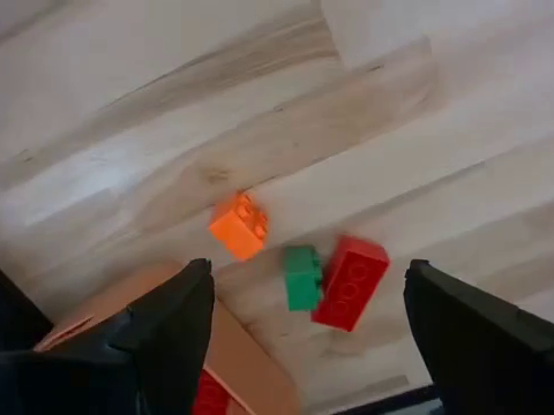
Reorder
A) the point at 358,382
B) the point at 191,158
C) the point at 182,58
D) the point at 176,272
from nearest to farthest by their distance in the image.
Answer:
1. the point at 182,58
2. the point at 191,158
3. the point at 176,272
4. the point at 358,382

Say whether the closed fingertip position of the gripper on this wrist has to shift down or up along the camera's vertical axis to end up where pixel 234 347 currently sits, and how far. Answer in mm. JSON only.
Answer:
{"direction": "down", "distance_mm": 76}

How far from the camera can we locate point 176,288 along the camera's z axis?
0.275 ft

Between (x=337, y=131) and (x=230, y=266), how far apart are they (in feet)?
0.401

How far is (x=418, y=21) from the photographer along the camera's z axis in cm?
20.2

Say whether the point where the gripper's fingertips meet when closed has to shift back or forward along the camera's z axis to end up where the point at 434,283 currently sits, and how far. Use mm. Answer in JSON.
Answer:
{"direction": "back", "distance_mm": 21}

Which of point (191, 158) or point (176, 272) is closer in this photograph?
point (191, 158)

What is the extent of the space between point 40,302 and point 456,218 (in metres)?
0.316

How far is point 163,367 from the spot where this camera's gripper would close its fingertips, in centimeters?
5.2

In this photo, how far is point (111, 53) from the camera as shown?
0.210 meters

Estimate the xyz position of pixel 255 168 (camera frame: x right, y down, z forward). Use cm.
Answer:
(-1.4, -2.5, 23.9)

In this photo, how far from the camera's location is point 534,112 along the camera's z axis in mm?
223

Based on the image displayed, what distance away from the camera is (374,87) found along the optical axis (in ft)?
0.713

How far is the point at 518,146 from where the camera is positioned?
23.2 centimetres

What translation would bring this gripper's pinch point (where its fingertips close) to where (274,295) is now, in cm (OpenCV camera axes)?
(-1.2, 4.7, 17.5)

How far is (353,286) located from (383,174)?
77 mm

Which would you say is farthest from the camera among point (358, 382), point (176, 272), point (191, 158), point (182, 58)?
point (358, 382)

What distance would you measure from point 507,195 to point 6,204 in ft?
1.106

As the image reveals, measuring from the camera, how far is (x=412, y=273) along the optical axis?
100 millimetres

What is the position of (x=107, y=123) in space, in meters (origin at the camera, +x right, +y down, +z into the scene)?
(-0.103, -0.051, 0.227)

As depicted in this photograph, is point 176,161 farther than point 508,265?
No

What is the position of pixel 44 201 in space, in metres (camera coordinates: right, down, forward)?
(-0.157, -0.004, 0.250)

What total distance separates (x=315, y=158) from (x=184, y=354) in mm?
174

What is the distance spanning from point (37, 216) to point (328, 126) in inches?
8.09

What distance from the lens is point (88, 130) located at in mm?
229

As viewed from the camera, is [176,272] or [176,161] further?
[176,272]

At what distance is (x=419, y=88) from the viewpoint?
0.217 metres
